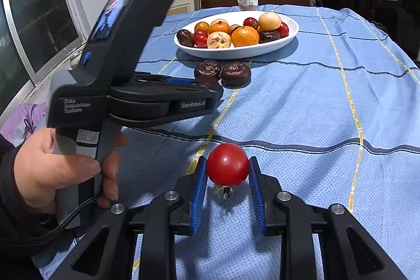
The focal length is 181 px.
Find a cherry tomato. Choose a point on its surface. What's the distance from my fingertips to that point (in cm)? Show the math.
Where the fingertips would meet: at (230, 165), depth ~ 12.9 cm
Cherry tomato: at (227, 164), depth ~ 10.9 cm
Forward = object depth - fingertip depth = 10.9 - 12.9 = -2.0 cm
Right of the fingertips ~ -0.2 cm
Down from the fingertips ~ -0.7 cm
Total distance = sqrt(forward**2 + right**2 + down**2) = sqrt((-2.0)**2 + (-0.2)**2 + (-0.7)**2) = 2.1 cm
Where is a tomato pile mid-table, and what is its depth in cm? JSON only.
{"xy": [286, 106], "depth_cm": 20.3}
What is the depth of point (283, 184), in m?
0.137
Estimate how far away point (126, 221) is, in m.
0.057
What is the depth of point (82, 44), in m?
1.028
